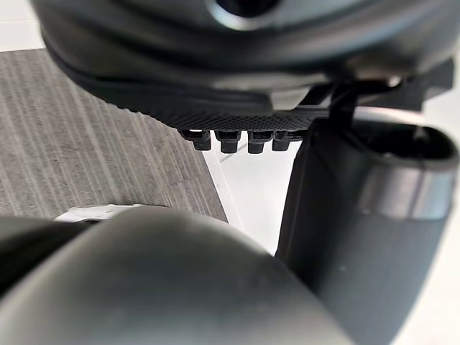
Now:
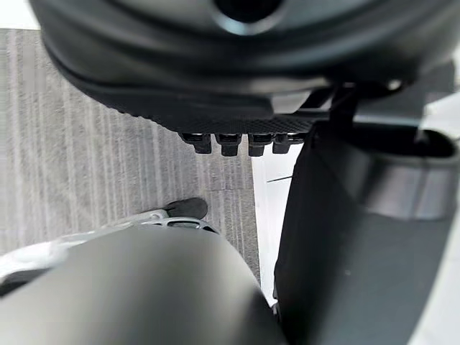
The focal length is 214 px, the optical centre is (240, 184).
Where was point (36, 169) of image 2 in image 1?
out of view
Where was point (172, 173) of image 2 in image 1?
[126, 178]
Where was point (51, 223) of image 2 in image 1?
hidden
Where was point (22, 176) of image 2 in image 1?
out of view
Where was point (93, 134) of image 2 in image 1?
[26, 159]
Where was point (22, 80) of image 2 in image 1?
out of view
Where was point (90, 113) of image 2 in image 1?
[16, 138]
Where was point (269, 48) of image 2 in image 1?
moved
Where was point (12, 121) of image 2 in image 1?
out of view
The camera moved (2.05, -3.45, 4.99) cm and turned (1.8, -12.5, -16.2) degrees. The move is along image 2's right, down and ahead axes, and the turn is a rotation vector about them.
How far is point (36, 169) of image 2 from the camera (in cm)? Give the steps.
Same point in image 1: out of view, so can't triangulate
Estimated depth: about 47.5 cm
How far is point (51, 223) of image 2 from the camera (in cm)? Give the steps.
Same point in image 1: hidden, so can't triangulate
Estimated depth: about 47.8 cm
